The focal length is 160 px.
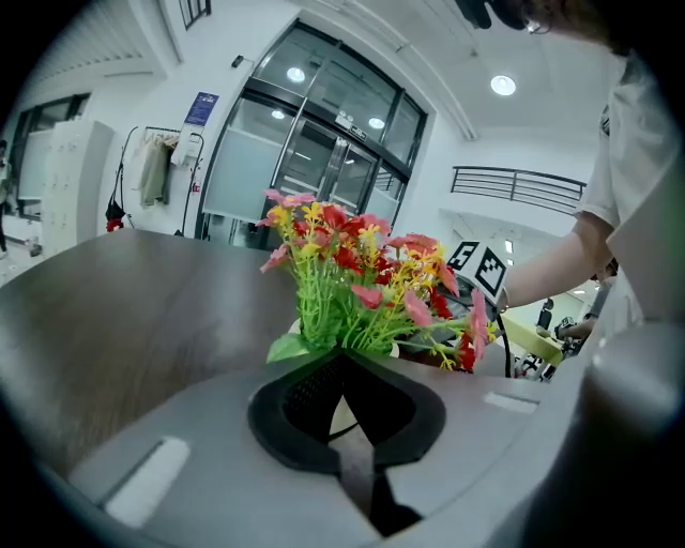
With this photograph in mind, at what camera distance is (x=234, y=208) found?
2006 millimetres

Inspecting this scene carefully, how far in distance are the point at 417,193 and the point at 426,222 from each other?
2.627 ft

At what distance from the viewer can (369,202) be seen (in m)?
3.081

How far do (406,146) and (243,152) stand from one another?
3367mm

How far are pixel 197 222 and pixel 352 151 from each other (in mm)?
2725

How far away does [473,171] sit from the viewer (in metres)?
3.088

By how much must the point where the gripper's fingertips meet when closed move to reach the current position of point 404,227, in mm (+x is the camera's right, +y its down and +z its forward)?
(1319, -990, 3199)

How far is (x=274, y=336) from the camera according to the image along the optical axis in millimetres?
218

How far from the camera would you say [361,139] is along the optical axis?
237.5cm

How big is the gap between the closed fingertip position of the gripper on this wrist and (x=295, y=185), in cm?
270.1

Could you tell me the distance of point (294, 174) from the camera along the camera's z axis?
223.7 centimetres

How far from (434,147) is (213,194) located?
14.647 feet

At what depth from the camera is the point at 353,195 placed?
2831mm

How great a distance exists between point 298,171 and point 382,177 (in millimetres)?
1775

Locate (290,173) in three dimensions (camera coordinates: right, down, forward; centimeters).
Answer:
(-79.5, -148.5, 220.1)

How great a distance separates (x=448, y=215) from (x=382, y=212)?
7.641ft

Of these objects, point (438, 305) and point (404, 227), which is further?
point (404, 227)

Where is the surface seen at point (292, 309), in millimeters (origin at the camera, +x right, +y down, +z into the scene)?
(-97, 77, 303)

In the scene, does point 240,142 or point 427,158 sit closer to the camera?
point 240,142

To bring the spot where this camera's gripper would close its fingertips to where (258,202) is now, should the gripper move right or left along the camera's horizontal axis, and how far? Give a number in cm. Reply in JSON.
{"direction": "left", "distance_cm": 125.0}

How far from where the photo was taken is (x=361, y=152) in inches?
100.09

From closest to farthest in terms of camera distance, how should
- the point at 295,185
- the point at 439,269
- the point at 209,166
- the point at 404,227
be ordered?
the point at 439,269 < the point at 209,166 < the point at 295,185 < the point at 404,227

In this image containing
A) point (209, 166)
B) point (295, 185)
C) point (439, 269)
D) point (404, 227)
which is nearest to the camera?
point (439, 269)

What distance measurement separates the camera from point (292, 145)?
2.009 metres

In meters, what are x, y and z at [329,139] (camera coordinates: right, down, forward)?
(-0.220, -2.153, 2.223)
